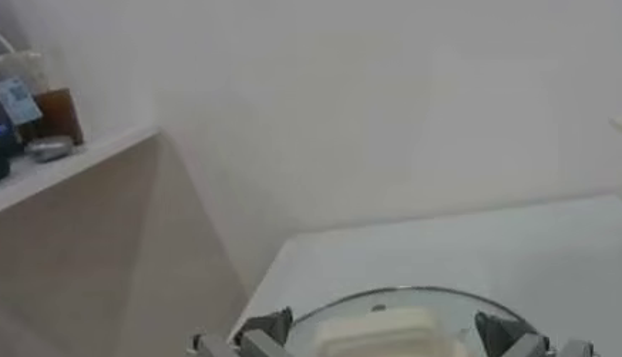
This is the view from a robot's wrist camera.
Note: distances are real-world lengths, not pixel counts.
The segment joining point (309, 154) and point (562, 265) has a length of 358 mm.
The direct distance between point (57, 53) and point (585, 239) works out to 742 mm.
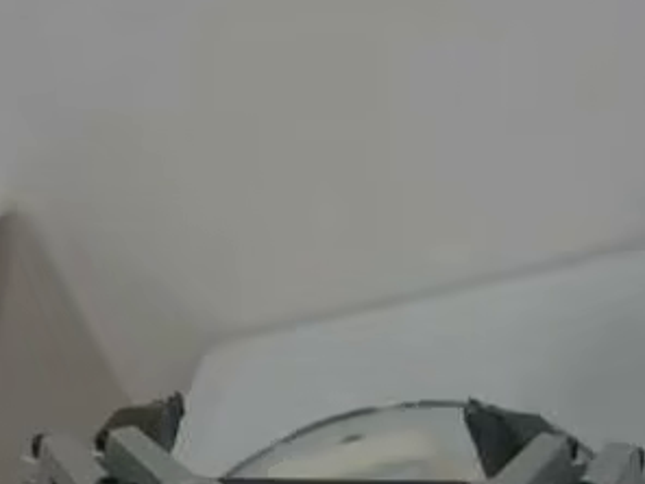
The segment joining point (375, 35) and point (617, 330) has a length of 308 mm.
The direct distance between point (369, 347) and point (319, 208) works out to 141 mm.
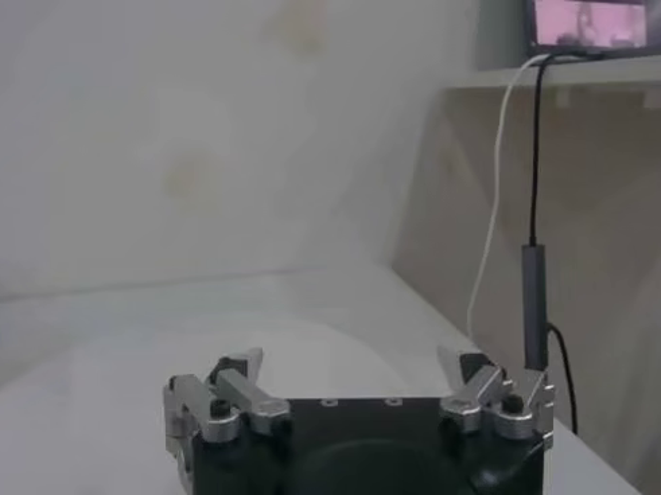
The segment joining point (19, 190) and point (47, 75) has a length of 131 mm.
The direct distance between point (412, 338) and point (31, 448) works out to 322 mm.
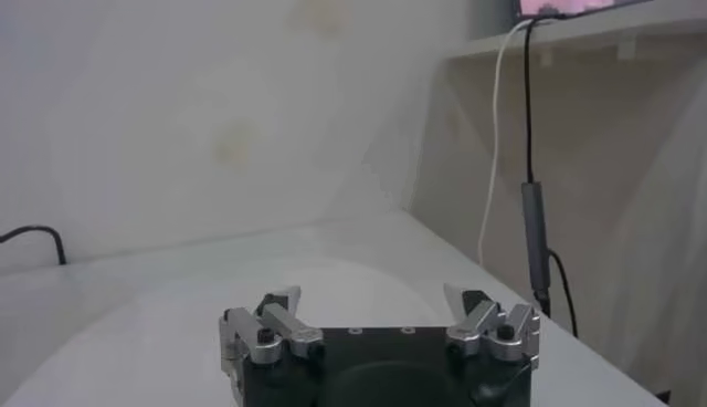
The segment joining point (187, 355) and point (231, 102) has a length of 346 mm.
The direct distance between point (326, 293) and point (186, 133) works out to 311 mm.
